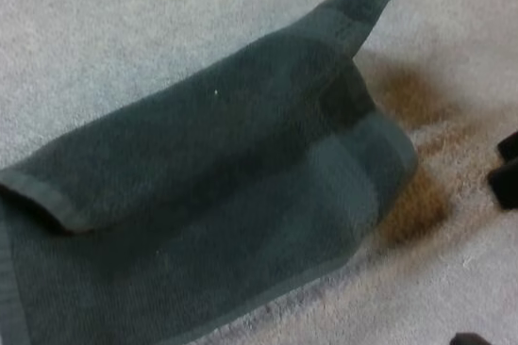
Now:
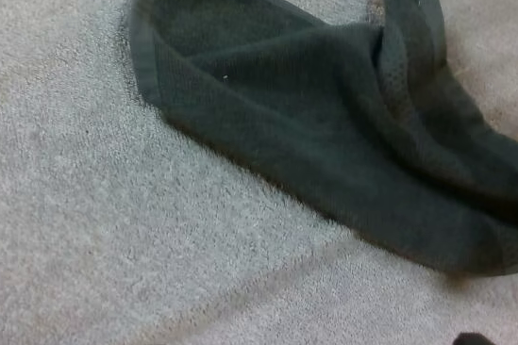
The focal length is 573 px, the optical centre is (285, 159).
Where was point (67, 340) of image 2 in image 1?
out of view
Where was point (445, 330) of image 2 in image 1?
out of view
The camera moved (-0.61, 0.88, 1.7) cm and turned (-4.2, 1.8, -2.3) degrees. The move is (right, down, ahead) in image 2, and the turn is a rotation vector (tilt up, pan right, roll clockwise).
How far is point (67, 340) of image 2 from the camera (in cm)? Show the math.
Same point in image 1: out of view, so can't triangulate
Estimated depth ≈ 30.0 cm
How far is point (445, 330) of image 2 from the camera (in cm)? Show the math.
Same point in image 1: out of view, so can't triangulate
Estimated depth ≈ 38.8 cm
